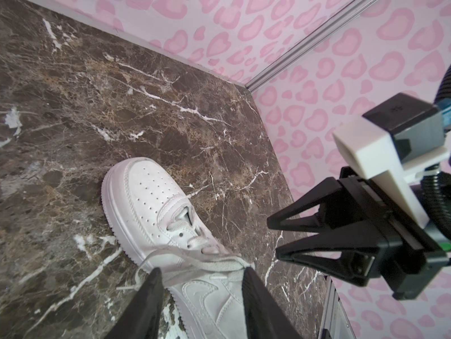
how far is the sneaker seen at <162, 234> in front of gripper along the direction its pointing
Give it in cm.
8.4
Sideways, where's the sneaker seen at <162, 234> compared to the fingertips, in cm?
left by 3.7
